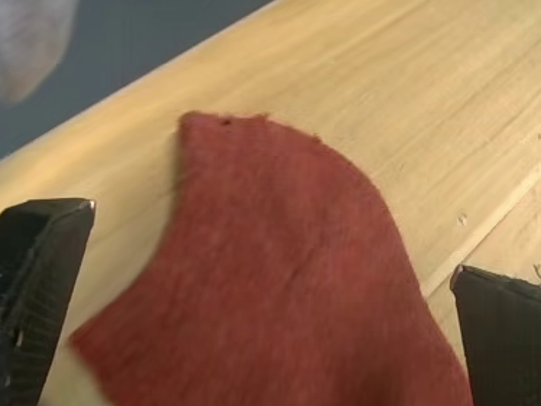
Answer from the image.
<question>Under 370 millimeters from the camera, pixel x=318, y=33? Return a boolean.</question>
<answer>true</answer>
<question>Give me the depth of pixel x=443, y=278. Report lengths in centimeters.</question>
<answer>14.8</answer>
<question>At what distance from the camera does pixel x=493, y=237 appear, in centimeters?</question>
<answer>15.7</answer>
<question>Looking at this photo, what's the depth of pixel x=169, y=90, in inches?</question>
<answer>6.3</answer>
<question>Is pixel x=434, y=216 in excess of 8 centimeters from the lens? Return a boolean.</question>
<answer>true</answer>
